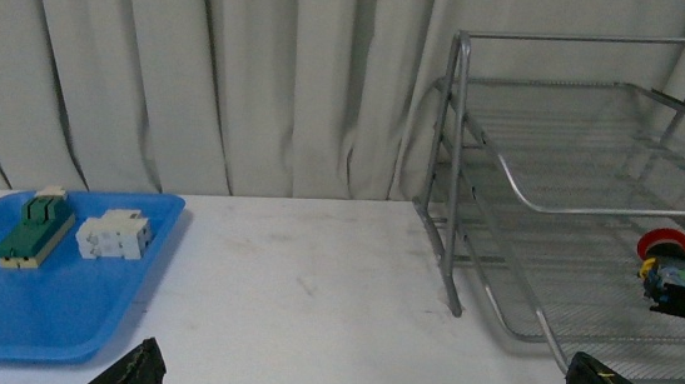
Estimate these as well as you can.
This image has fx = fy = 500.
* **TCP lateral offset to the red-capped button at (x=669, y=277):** 0.27 metres to the right
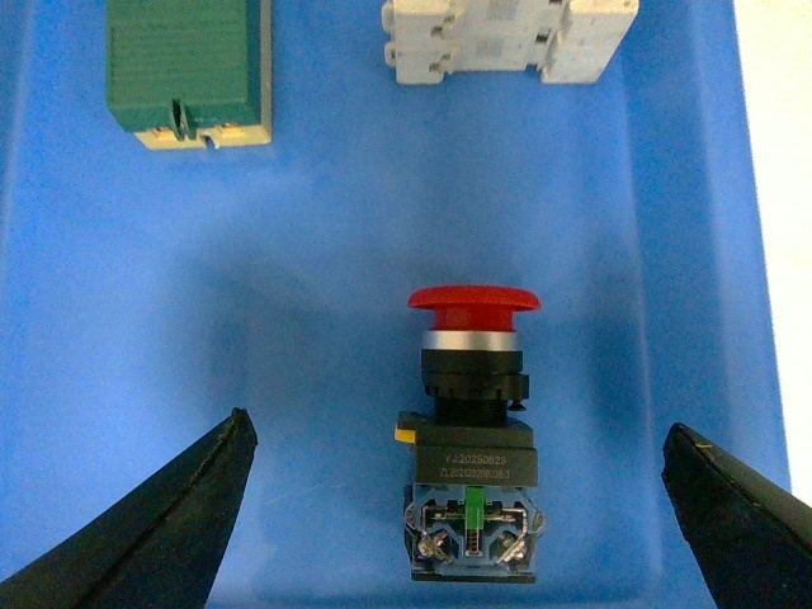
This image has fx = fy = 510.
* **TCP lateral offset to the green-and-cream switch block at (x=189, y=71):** 0.07 metres to the left
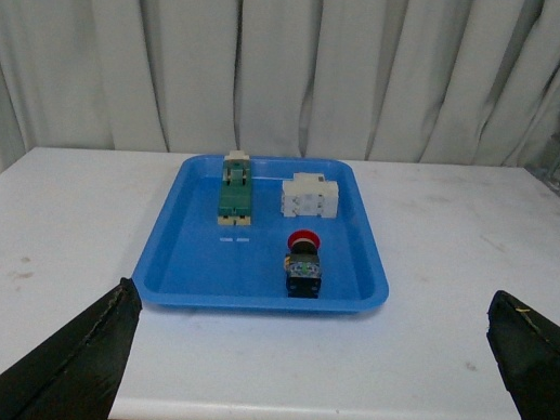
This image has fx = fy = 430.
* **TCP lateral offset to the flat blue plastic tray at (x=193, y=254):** 0.10 metres to the left
